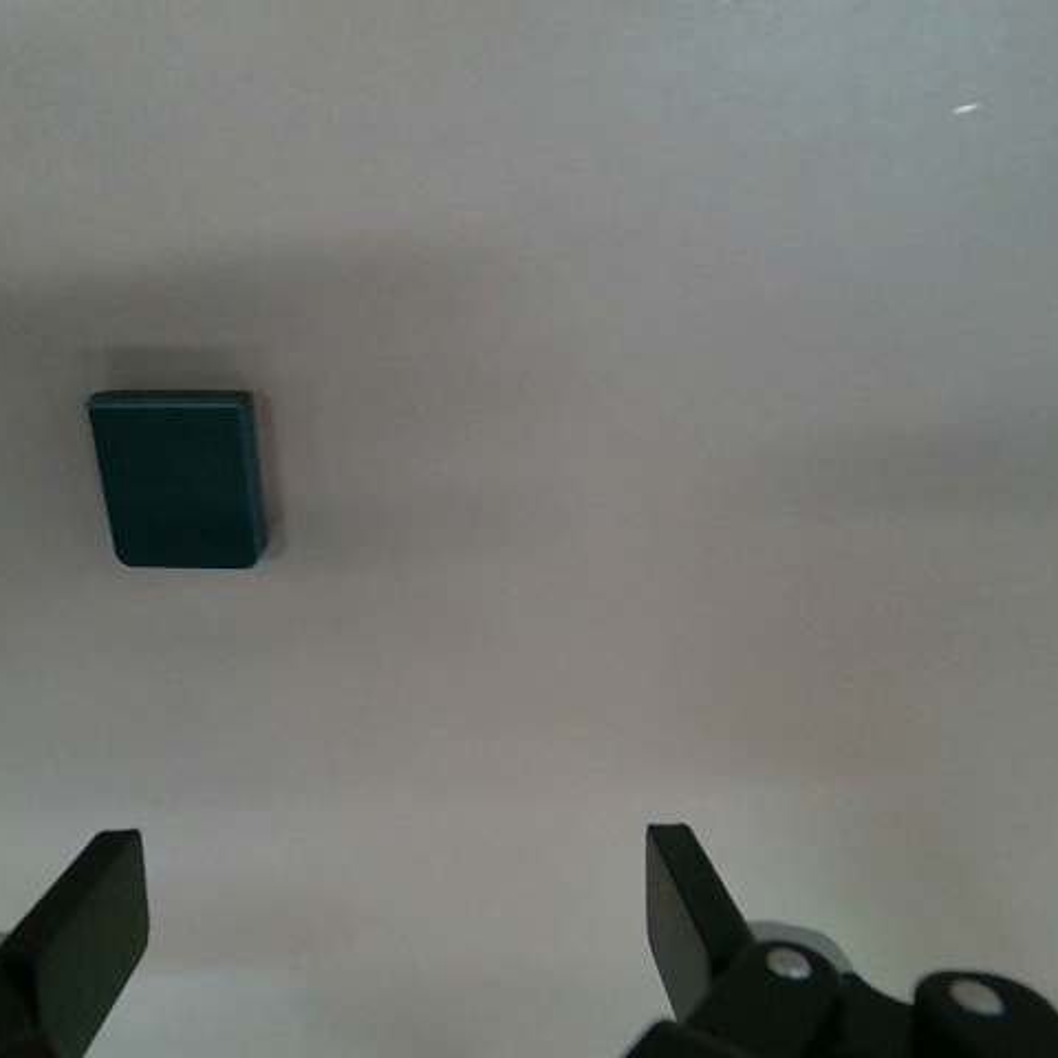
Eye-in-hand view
(1) Planning a pinch grasp on the phone: how wide is it in inches?
Solution: about 2.9 inches
(2) If I'm looking through this camera, how far away is the phone in inches?
Solution: about 15.1 inches
